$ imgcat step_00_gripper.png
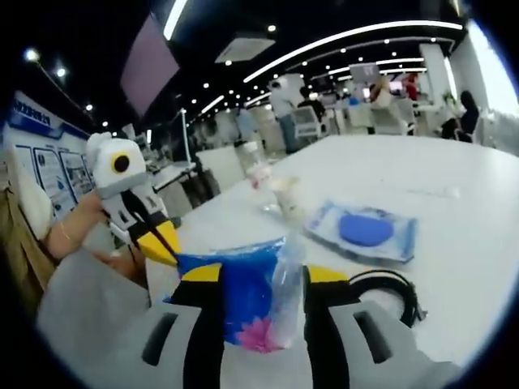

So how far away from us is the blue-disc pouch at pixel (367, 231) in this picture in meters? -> About 0.25 meters.
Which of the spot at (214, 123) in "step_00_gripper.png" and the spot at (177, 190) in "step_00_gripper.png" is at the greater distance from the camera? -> The spot at (214, 123) in "step_00_gripper.png".
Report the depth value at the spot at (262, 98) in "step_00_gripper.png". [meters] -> About 4.71 meters.
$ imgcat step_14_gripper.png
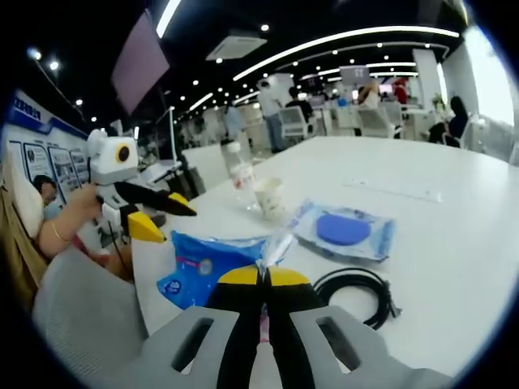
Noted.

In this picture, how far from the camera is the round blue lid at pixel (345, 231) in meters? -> About 0.28 meters.
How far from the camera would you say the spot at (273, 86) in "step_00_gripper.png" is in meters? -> About 3.38 meters.
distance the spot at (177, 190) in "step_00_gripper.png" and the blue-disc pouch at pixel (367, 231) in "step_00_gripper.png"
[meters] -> About 1.82 meters.
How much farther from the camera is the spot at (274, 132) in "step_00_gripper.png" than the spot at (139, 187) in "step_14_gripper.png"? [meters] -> 4.56 meters.
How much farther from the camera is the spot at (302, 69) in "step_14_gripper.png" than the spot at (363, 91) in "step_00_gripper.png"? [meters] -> 2.06 meters.
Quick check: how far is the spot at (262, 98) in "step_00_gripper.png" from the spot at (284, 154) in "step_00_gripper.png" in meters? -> About 2.07 meters.
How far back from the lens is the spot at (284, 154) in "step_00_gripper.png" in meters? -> About 4.15 meters.
